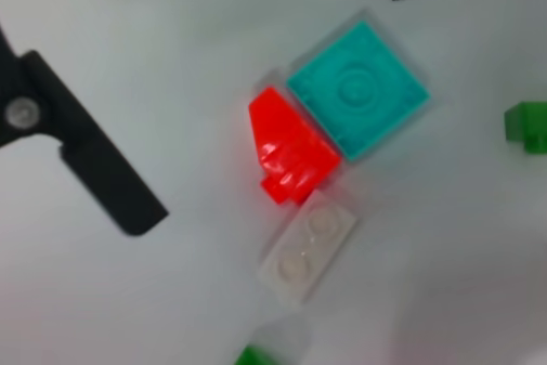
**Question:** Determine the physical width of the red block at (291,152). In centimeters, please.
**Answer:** approx. 2.0 cm

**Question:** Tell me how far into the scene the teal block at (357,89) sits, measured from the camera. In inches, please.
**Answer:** approx. 8.0 in

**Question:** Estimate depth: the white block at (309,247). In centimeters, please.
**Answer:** approx. 19.6 cm

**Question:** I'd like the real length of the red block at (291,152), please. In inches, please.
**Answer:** approx. 1.1 in

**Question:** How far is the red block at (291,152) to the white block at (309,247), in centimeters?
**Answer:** approx. 2.9 cm

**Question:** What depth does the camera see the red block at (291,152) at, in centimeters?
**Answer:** approx. 19.7 cm

